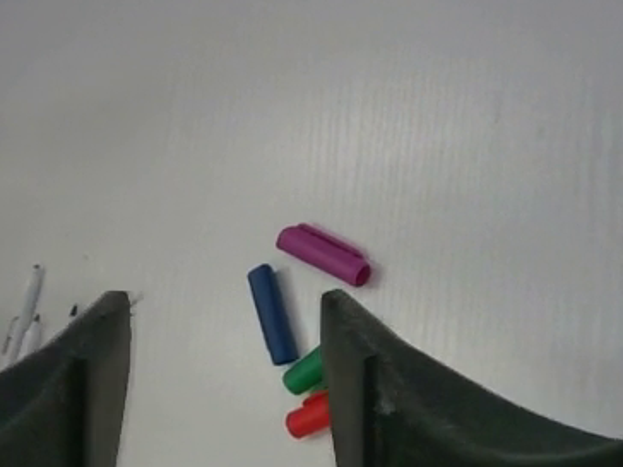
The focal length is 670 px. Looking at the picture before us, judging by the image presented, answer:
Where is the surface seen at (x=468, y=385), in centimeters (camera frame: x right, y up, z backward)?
(2.1, -2.1, -9.5)

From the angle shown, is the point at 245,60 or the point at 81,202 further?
the point at 81,202

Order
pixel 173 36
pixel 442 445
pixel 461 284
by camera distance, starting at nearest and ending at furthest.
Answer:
pixel 442 445 < pixel 461 284 < pixel 173 36

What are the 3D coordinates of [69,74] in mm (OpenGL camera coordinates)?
(-154, 102, -412)

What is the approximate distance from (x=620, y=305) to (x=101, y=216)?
26.1cm

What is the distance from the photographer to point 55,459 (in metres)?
0.081

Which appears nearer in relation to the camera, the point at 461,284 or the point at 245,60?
the point at 461,284

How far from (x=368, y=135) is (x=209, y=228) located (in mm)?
90

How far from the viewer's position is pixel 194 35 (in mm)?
351

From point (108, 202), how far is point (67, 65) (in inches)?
4.40

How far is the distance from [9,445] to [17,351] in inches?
14.00

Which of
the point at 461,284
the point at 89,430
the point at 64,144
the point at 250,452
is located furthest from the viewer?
the point at 64,144

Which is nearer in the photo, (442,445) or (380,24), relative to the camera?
(442,445)

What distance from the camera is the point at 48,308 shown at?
1.241 ft

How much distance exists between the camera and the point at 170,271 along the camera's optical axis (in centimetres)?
32.8

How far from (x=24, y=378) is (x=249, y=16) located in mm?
274

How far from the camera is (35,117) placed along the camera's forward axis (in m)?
0.426

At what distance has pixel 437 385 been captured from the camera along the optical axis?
0.304 feet

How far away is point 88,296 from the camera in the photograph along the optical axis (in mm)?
360

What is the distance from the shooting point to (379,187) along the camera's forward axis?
272mm

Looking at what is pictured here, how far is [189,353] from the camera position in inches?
12.26

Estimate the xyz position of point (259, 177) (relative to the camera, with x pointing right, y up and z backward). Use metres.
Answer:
(-0.024, 0.026, -0.307)

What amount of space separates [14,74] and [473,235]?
1.166 feet
